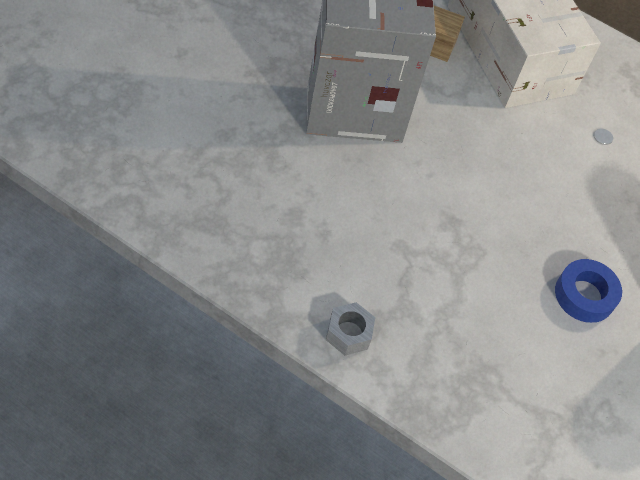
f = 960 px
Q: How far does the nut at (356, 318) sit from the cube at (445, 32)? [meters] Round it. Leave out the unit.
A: 0.35
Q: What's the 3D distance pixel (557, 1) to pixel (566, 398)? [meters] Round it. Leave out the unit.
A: 0.43
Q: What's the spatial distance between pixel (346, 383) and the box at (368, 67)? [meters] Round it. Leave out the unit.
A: 0.29
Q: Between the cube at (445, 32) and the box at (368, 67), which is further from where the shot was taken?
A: cube
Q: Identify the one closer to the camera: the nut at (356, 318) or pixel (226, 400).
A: nut at (356, 318)
